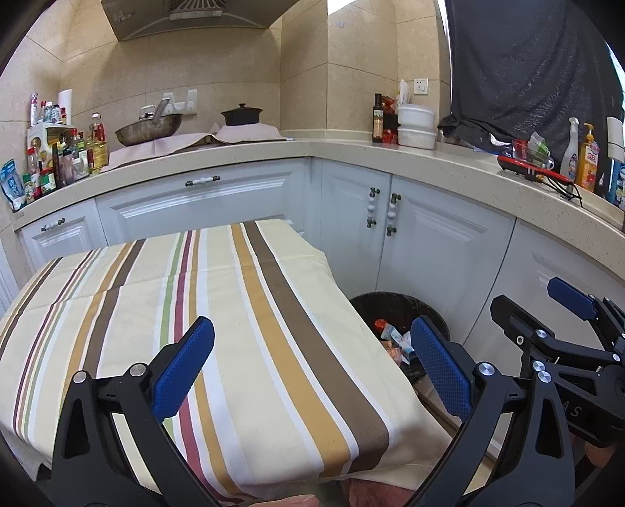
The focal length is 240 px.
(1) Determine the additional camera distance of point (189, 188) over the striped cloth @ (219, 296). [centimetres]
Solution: ~37.9 centimetres
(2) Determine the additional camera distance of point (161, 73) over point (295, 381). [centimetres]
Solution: ~59.0 centimetres
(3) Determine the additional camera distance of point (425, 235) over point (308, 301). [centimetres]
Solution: ~22.9 centimetres
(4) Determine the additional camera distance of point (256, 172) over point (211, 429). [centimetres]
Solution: ~64.9 centimetres
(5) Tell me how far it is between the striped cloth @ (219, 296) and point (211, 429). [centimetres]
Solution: ~19.7 centimetres
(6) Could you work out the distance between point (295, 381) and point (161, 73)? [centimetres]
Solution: ~143.8 centimetres
